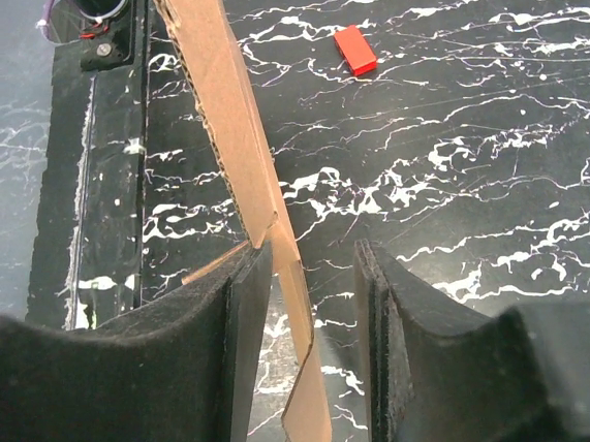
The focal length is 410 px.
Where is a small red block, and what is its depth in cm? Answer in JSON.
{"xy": [349, 40], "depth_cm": 46.0}
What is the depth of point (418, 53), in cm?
45.7
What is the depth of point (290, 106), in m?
0.456
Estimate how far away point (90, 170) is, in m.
0.468
